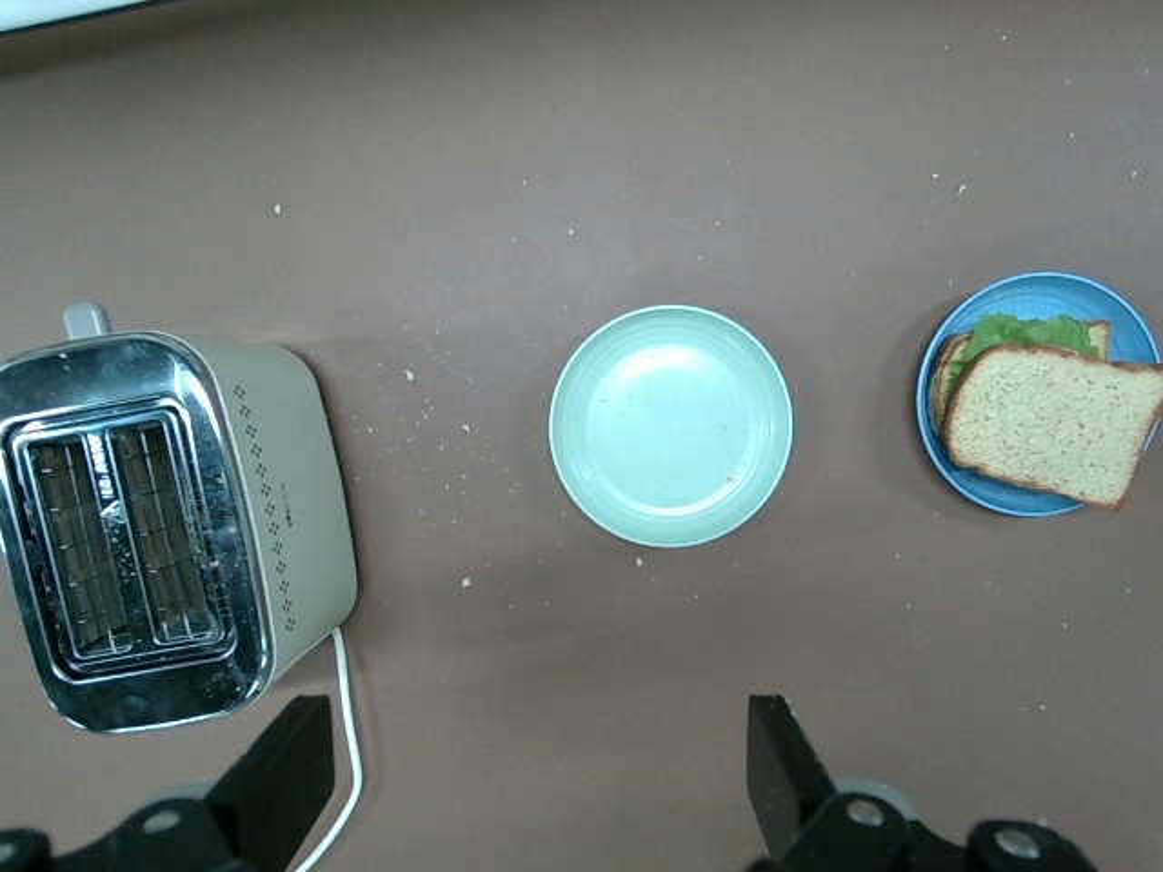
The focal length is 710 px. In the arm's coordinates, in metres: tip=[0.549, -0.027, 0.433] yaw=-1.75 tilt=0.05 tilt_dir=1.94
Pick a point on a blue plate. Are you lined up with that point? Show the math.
Blue plate: at (673, 400)
Where the gripper would land: (595, 459)
Gap right in the picture: about 0.066 m
Gap up in the picture: about 0.049 m
Picture right, in the arm's axes = (cos(yaw), sin(yaw)) = (cos(-1.75), sin(-1.75)) = (-0.178, -0.984)
Picture up, in the arm's axes = (-sin(yaw), cos(yaw)) = (0.984, -0.178)
Move = gap right * picture right + gap up * picture up = 0.066 * (-0.178, -0.984) + 0.049 * (0.984, -0.178) = (0.036, -0.074) m
Goal = tip + move = (0.549, -0.027) + (0.036, -0.074) = (0.585, -0.101) m
Distance to move = sqrt(0.036^2 + (-0.074)^2) = 0.082 m
Lined up (within 0.02 m)? 0.082 >= 0.02, so no
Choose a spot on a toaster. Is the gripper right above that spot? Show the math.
Toaster: at (175, 535)
Where the gripper would land: (595, 459)
Gap right in the picture: about -0.273 m
Gap up in the picture: about -0.027 m
Picture right, in the arm's axes = (cos(yaw), sin(yaw)) = (cos(-1.75), sin(-1.75)) = (-0.178, -0.984)
Picture up, in the arm's axes = (-sin(yaw), cos(yaw)) = (0.984, -0.178)
Move = gap right * picture right + gap up * picture up = -0.273 * (-0.178, -0.984) + (-0.027) * (0.984, -0.178) = (0.022, 0.273) m
Goal = tip + move = (0.549, -0.027) + (0.022, 0.273) = (0.571, 0.246) m
Distance to move = sqrt(0.022^2 + 0.273^2) = 0.274 m
Lined up (within 0.02 m)? 0.274 >= 0.02, so no
